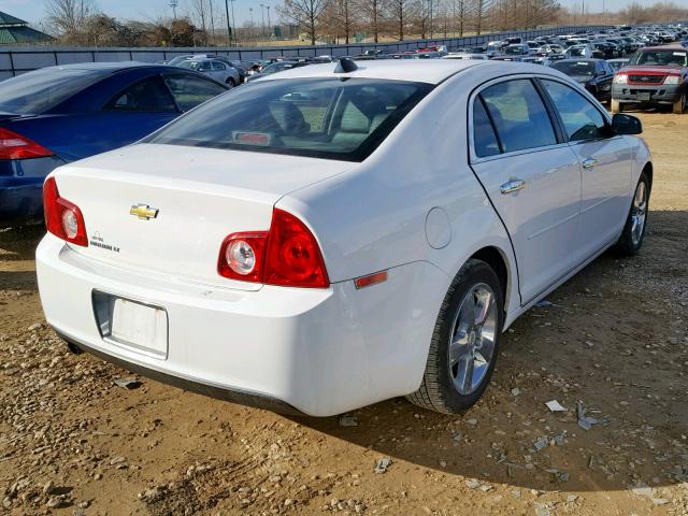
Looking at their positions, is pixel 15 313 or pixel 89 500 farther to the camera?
pixel 15 313

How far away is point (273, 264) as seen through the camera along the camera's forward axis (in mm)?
2318

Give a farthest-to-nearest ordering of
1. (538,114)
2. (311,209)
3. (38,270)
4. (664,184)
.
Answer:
(664,184) > (538,114) > (38,270) > (311,209)

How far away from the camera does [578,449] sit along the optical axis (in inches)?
112

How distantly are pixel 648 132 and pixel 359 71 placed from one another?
42.9ft

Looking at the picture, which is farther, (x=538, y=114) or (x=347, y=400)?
(x=538, y=114)

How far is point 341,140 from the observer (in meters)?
2.85

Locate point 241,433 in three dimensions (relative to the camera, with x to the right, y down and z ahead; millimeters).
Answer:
(-462, 790, 2980)

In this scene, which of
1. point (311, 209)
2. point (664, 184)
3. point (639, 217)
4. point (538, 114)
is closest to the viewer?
point (311, 209)

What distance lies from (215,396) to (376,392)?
0.61 m

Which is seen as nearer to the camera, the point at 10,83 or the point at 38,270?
the point at 38,270

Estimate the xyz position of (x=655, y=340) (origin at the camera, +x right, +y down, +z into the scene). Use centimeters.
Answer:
(186, 49, 395)

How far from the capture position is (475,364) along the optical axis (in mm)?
3172

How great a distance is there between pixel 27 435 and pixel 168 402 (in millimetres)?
629

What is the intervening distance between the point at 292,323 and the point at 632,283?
3535mm

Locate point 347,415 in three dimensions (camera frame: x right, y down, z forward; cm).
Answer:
(2, 74, 310)

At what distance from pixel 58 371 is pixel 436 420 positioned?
202 centimetres

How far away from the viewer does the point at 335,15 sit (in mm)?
78938

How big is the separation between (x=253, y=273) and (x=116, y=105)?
13.0ft

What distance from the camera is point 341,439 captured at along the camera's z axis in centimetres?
295

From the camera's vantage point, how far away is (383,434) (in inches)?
117

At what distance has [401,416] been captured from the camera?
3119mm

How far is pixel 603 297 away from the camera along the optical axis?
15.2 feet
